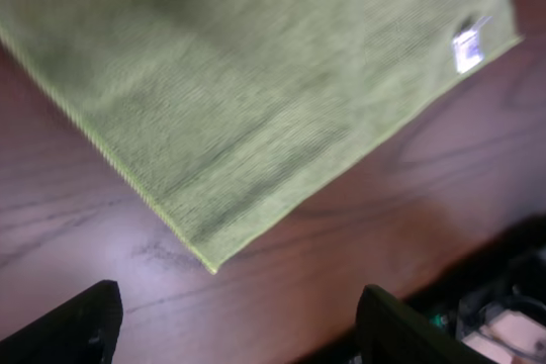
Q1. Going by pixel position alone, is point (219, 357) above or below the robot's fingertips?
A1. Below

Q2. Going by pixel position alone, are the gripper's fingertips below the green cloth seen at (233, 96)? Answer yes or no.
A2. Yes

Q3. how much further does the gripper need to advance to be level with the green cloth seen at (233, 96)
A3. 4.7 in

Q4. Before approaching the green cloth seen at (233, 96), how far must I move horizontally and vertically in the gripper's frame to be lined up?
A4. Left 0.1 in, up 1.3 in

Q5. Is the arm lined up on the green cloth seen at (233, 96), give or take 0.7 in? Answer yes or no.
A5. No

